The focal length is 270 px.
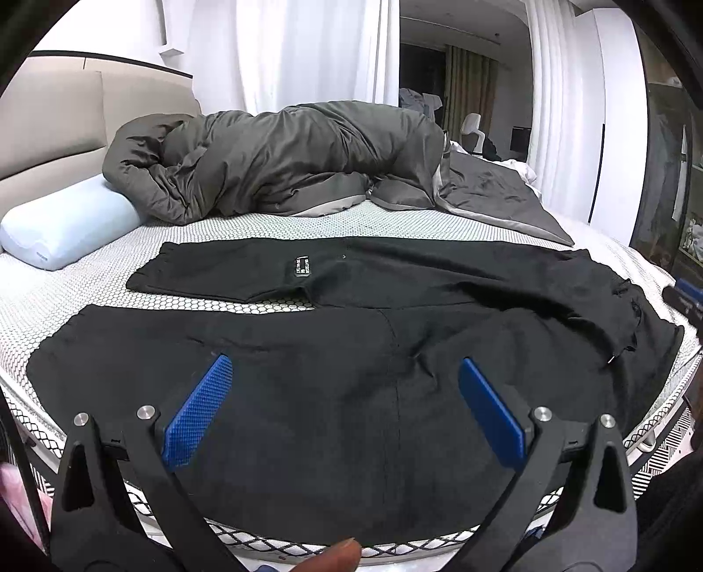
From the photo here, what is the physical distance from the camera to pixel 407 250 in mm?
475

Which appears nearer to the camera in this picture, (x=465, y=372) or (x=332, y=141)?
(x=465, y=372)

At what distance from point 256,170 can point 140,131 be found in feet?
1.770

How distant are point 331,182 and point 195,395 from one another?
80.0cm

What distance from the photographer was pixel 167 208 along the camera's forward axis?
0.605 m

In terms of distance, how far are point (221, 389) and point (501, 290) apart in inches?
15.25

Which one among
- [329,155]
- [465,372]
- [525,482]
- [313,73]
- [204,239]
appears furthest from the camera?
[313,73]

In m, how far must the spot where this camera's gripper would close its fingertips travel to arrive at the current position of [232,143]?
0.768

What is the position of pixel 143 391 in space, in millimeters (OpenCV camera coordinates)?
(-193, 101, 195)

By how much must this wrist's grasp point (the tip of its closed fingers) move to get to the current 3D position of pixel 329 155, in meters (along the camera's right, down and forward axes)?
(-0.051, -0.455, 0.681)

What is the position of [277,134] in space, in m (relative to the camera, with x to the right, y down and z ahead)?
(-0.209, -0.466, 0.735)

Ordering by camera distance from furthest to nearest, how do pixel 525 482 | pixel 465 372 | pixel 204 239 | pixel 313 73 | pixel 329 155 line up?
pixel 313 73, pixel 329 155, pixel 204 239, pixel 465 372, pixel 525 482

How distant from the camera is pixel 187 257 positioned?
43.7 cm

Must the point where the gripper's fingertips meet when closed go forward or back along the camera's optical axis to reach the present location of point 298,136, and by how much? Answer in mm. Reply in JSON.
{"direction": "forward", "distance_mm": 631}

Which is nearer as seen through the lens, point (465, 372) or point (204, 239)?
point (465, 372)

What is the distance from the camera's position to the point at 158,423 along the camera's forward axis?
0.201ft

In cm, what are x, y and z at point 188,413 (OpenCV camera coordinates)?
(-5.2, 4.2, 7.3)

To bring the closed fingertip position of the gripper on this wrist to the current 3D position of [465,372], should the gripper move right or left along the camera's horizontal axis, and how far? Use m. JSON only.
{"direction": "right", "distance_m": 0.052}

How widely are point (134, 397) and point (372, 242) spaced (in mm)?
442

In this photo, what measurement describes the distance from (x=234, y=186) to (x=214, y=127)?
1.061 feet

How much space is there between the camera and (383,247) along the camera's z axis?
1.591ft

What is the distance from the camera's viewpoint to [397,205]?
31.73 inches

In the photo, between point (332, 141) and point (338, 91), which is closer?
point (332, 141)

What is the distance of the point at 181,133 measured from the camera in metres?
0.707

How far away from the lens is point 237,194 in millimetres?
663

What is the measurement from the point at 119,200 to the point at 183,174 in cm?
21.7

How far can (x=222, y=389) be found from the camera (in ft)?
0.332
